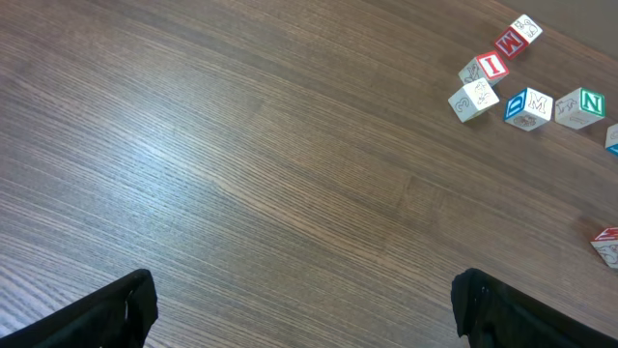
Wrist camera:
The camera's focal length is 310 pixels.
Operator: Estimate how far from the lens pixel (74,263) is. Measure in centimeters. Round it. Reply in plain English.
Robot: In camera coordinates, pixel (74,263) has a depth of 24 cm.
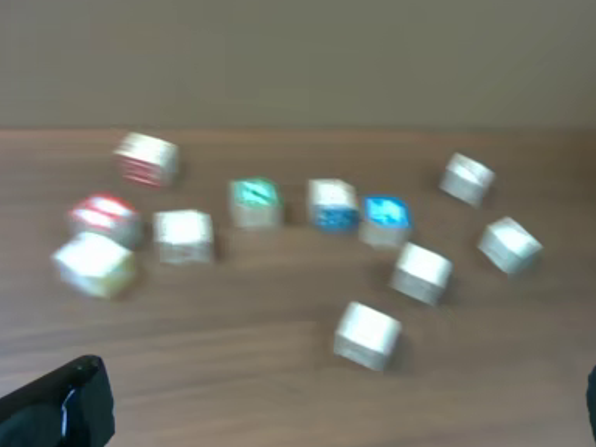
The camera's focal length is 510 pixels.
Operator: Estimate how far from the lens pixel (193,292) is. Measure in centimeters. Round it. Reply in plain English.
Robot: In camera coordinates, pixel (193,292) has a depth of 40 cm.
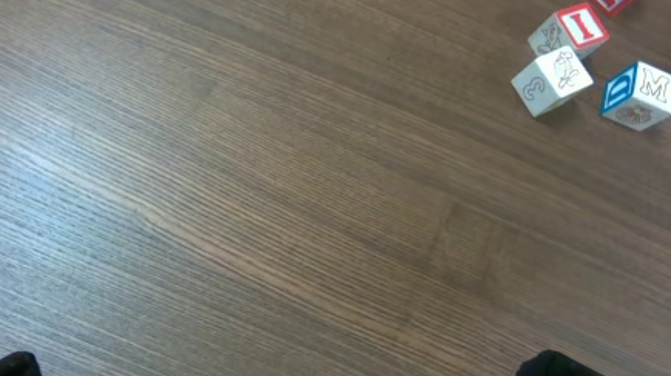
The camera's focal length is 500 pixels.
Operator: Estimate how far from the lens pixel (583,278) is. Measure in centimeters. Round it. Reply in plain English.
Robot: In camera coordinates, pixel (583,278) has a depth of 32 cm.
